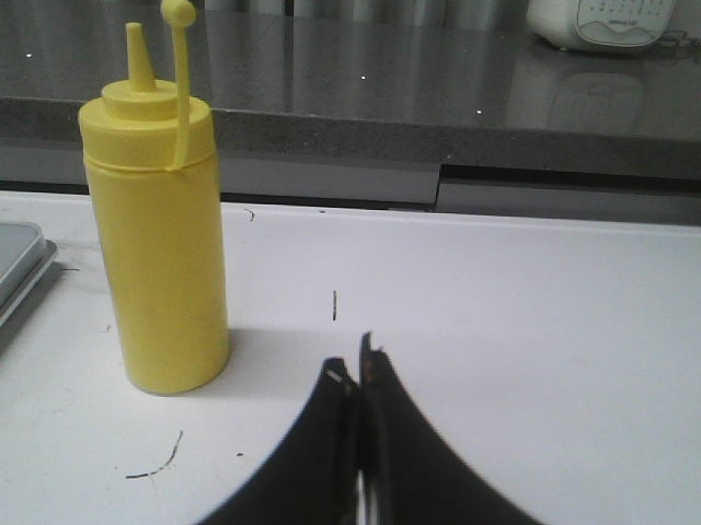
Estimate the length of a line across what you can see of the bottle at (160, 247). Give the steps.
True span: about 19.8 cm
Edges: (133, 23), (179, 392)
Span in pixels = sqrt((179 - 133)^2 + (392 - 23)^2) = 372 px
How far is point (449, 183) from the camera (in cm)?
54.1
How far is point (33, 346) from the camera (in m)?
0.345
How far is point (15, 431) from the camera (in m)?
0.289
